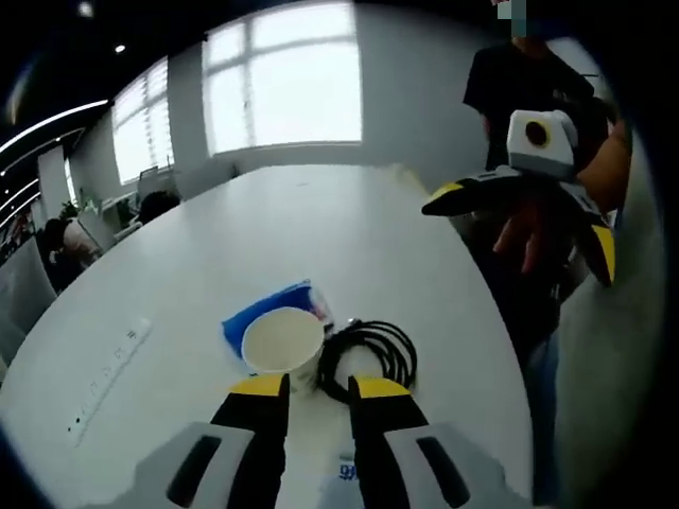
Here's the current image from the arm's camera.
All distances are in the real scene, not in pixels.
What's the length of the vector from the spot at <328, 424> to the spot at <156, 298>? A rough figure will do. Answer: Roughly 0.40 metres.
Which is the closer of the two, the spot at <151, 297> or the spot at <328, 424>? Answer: Going with the spot at <328, 424>.
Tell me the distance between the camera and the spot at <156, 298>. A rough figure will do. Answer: Around 0.35 metres.
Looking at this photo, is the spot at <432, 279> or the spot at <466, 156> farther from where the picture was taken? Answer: The spot at <466, 156> is farther.
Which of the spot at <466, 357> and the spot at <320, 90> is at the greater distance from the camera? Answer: The farther one is the spot at <320, 90>.
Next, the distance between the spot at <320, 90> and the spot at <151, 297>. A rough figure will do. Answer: Around 2.18 metres, point to point.
